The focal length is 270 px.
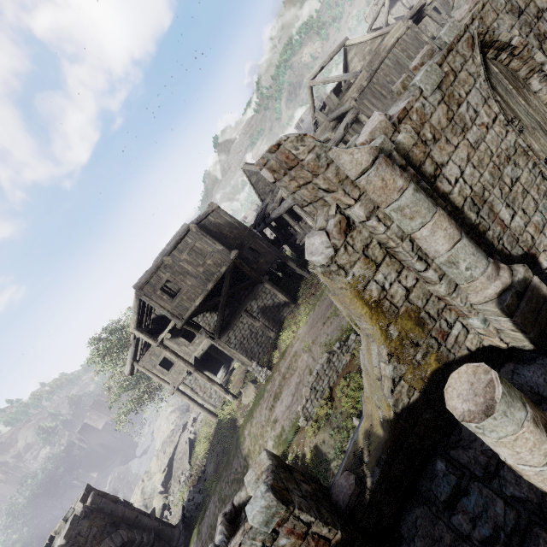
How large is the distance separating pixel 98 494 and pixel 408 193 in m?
18.9

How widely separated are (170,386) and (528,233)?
2046 centimetres

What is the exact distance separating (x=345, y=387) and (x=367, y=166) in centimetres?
758

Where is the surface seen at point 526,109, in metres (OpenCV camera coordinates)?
(5.94, -3.85, 6.44)

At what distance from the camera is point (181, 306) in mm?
14914

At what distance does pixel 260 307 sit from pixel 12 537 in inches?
2563

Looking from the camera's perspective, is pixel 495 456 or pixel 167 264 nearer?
pixel 495 456

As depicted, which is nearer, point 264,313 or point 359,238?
point 359,238

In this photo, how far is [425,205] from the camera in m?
4.37

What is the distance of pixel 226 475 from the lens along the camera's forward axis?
13.6 m

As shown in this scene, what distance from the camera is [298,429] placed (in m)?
10.8

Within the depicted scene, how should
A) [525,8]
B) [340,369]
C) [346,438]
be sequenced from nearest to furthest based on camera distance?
[525,8] < [346,438] < [340,369]

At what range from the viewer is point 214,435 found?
62.0 feet

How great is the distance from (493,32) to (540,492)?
848 centimetres

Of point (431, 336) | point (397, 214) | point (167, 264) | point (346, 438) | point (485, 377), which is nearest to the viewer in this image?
point (485, 377)

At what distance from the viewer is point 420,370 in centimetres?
505

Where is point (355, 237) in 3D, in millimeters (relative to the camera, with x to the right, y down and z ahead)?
(1394, -620, 4672)

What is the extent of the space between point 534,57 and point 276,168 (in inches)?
265

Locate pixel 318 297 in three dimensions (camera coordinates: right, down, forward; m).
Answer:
(2.66, 1.44, 16.19)

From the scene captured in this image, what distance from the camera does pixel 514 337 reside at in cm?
516

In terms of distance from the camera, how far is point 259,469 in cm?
504

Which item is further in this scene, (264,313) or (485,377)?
(264,313)

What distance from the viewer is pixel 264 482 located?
4.18 meters
